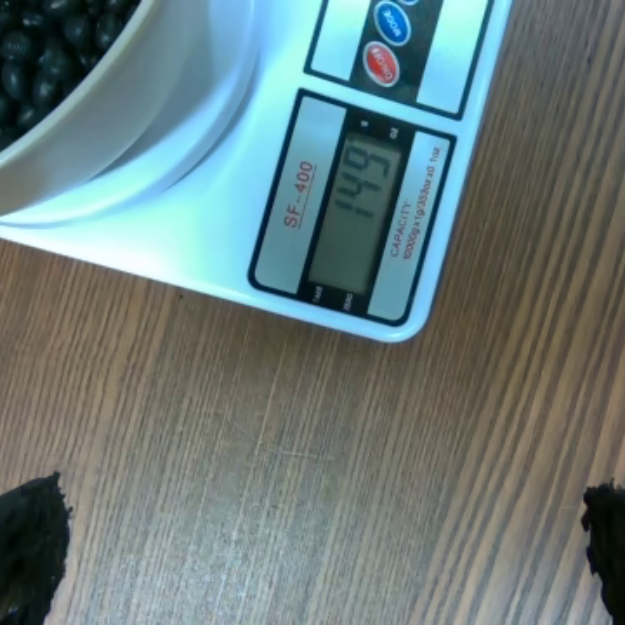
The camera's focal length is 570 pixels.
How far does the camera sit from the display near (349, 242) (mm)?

about 188 millimetres

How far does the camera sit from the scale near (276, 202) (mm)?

about 186 millimetres

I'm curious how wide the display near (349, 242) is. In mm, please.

about 20 millimetres

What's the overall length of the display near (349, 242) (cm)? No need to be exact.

about 5 centimetres

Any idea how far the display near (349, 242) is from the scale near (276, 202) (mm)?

about 27 millimetres

